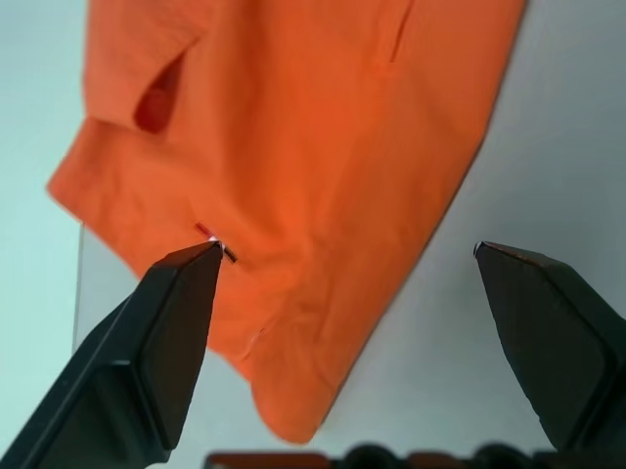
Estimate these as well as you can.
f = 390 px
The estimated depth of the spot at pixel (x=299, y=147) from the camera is 17.7 centimeters.
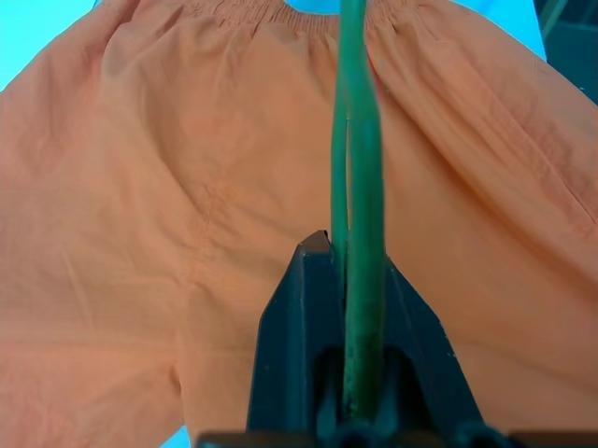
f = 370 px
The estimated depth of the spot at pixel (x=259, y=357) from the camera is 6.0 centimeters.
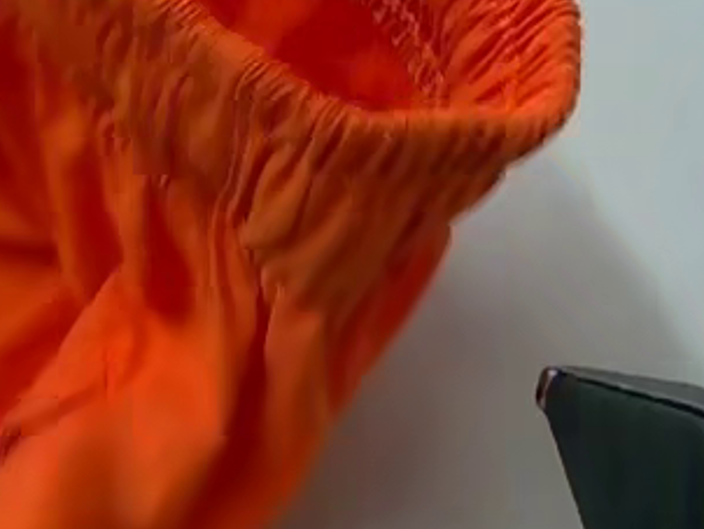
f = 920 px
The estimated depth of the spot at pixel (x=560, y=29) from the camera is 10.8 centimeters.
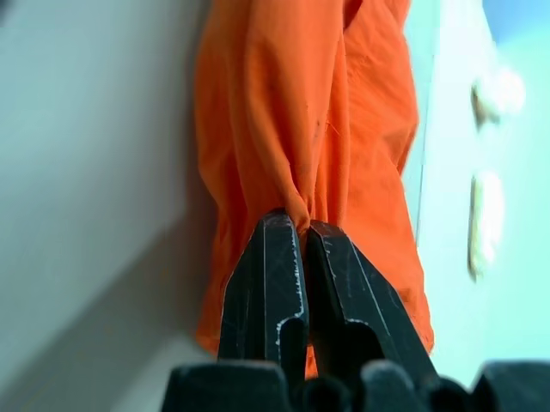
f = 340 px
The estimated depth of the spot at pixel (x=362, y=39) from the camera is 18.6 centimeters.
